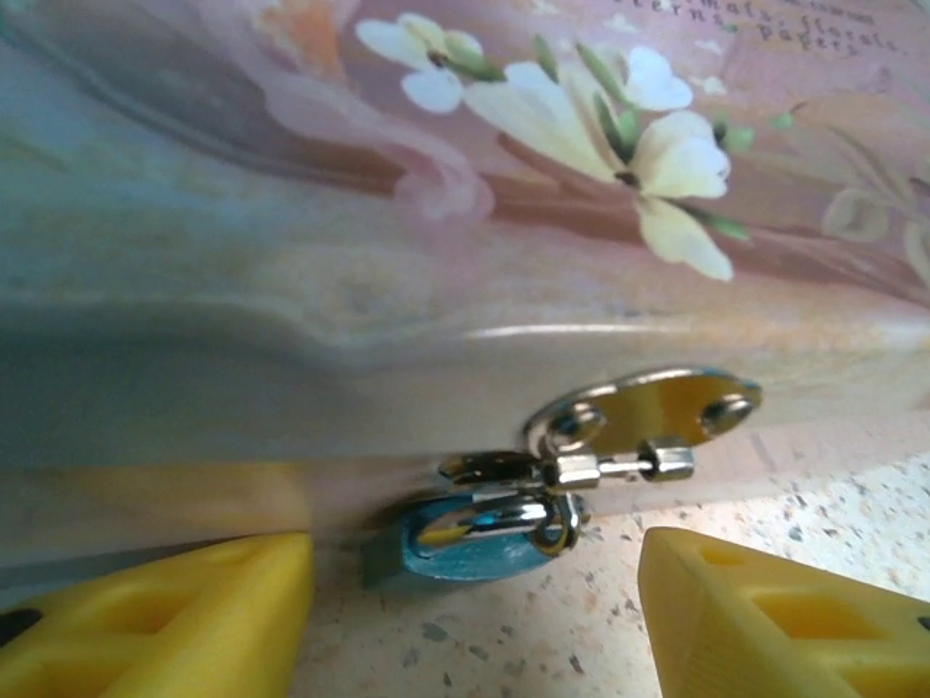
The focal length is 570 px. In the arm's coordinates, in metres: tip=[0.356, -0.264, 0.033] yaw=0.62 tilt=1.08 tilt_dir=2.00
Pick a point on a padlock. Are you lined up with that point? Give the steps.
Padlock: pixel (472, 532)
Spot straight below the gripper: (472, 556)
Gap right in the image ≈ -0.001 m
Gap up in the image ≈ 0.002 m
Image right, in the arm's axes = (cos(yaw), sin(yaw)) = (cos(0.62), sin(0.62)) = (0.814, 0.581)
Image up, in the arm's axes = (-sin(yaw), cos(yaw)) = (-0.581, 0.814)
Move = gap right * image right + gap up * image up = -0.001 * (0.814, 0.581) + 0.002 * (-0.581, 0.814) = (-0.002, 0.001) m
Goal = tip + move = (0.356, -0.264) + (-0.002, 0.001) = (0.354, -0.263) m
Length of the move = sqrt((-0.002)^2 + 0.001^2) = 0.002 m
Lined up (within 0.02 m)? 0.002 < 0.02, so yes
